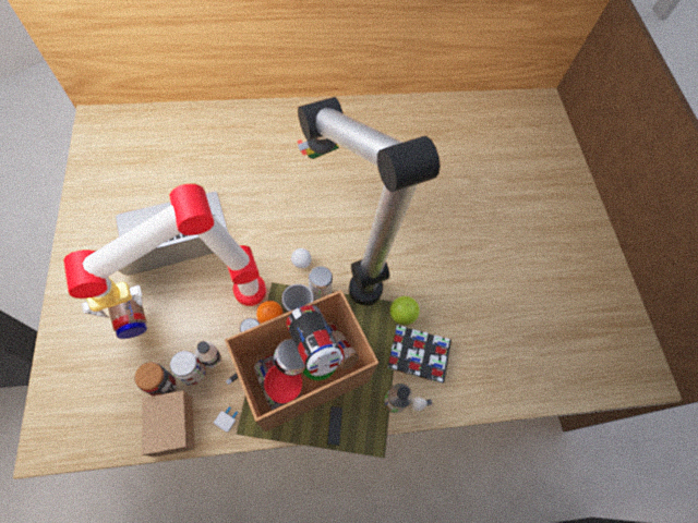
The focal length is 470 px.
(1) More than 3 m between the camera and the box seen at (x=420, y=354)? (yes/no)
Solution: no
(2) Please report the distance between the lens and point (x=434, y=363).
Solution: 1.305 m
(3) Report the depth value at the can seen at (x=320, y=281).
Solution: 1.277 m
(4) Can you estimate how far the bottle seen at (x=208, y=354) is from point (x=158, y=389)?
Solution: 0.140 m
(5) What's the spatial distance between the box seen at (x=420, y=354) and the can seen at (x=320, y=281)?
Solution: 0.346 m
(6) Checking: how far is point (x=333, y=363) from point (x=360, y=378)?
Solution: 0.133 m
